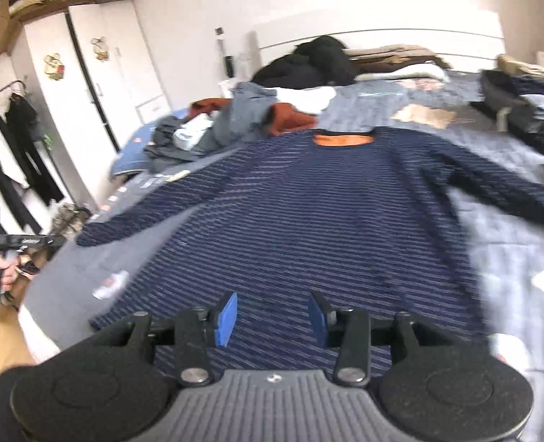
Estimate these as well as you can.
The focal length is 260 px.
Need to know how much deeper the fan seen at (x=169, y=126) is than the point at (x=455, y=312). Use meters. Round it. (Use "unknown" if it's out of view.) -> unknown
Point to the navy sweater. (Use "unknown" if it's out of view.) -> (x=312, y=226)
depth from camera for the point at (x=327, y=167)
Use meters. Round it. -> Looks like 0.51 m.
